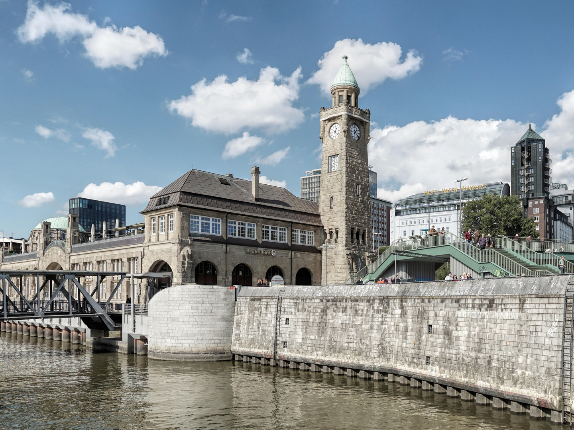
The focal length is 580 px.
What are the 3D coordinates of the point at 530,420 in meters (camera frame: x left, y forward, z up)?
(-9.43, 22.17, -7.98)

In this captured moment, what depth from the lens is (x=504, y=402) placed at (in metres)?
24.2

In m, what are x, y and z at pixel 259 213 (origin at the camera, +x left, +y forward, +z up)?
(2.82, 60.47, 0.18)

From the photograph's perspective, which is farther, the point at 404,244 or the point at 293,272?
the point at 293,272

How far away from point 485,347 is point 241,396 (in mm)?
11883

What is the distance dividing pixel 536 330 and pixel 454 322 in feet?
15.7

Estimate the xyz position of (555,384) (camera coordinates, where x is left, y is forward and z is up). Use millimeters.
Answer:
(-10184, 21685, -6462)

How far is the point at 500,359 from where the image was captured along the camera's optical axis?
79.7ft

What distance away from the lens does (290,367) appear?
3726 cm

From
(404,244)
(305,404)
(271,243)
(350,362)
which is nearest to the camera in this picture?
(305,404)

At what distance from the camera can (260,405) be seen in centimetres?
2676

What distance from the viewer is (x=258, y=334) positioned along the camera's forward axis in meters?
40.2

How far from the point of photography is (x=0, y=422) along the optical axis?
2466cm

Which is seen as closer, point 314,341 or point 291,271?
point 314,341

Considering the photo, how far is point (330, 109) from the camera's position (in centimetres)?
6293

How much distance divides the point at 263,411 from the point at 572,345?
1295 centimetres

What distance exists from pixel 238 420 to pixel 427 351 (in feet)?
33.0

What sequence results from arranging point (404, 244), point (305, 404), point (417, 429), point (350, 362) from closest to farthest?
point (417, 429) < point (305, 404) < point (350, 362) < point (404, 244)

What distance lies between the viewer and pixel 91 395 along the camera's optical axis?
2971 centimetres

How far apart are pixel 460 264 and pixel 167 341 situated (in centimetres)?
2097

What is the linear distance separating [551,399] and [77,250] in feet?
214

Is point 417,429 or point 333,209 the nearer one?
point 417,429

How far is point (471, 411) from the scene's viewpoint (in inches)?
943
